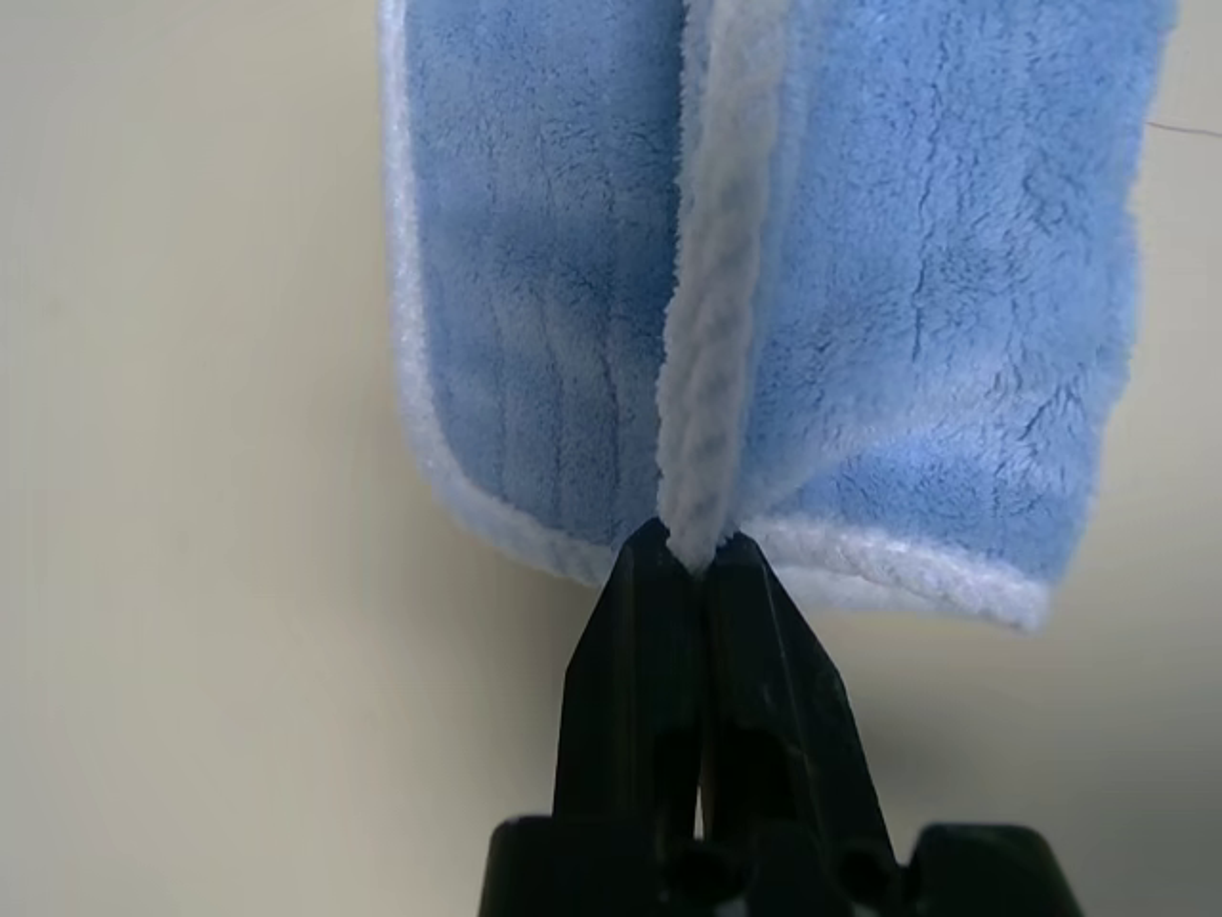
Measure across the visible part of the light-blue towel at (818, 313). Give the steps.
Physical size ≈ 11.8 cm
Edge pixels: (396, 313), (1133, 313)
Apparent size = 1133 - 396 = 737 px
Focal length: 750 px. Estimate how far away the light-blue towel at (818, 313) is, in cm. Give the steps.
Distance from the camera = focal length * physical size / apparent size = 750 * 11.8 / 737 = 12.0 cm
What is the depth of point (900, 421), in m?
0.114
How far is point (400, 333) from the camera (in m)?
0.135
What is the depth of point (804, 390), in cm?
11.5
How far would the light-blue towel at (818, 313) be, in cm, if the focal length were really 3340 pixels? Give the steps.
Distance from the camera = focal length * physical size / apparent size = 3340 * 11.8 / 737 = 53.5 cm
